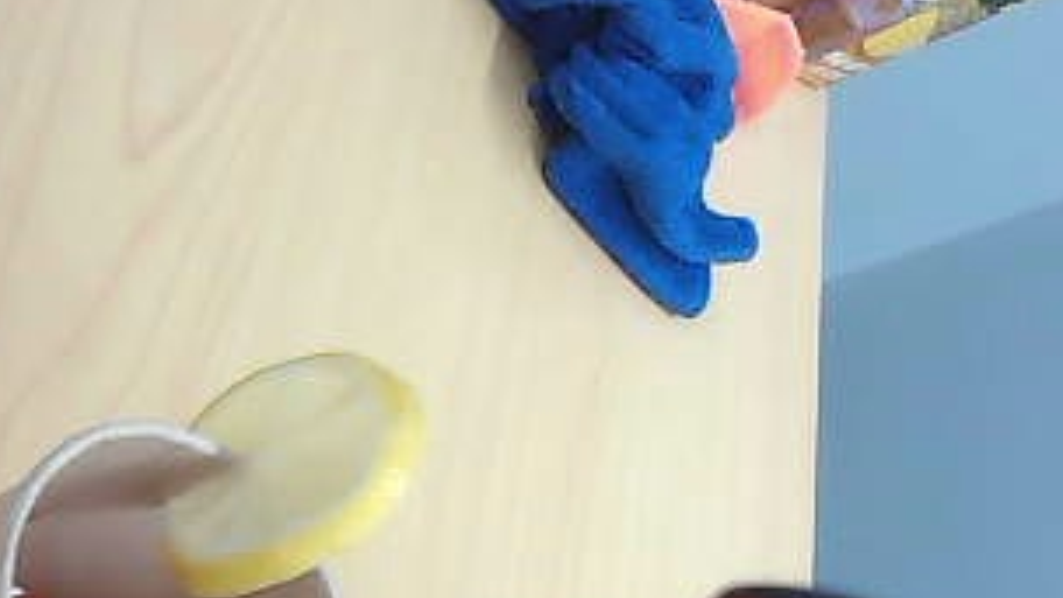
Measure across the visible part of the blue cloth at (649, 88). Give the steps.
Real size ≈ 8.0 cm
Opposite edges: (540, 124), (736, 61)
Size in the image = √((736 − 540)² + (124 − 61)²) = 206 px
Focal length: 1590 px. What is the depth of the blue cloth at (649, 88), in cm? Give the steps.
Depth = focal length × real size / size in the image = 1590 × 8.0 / 206 = 61.7 cm
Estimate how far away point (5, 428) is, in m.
0.356
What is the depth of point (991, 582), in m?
2.093
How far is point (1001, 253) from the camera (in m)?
2.458
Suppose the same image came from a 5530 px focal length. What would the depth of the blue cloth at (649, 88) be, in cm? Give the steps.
Depth = focal length × real size / size in the image = 5530 × 8.0 / 206 = 214.8 cm
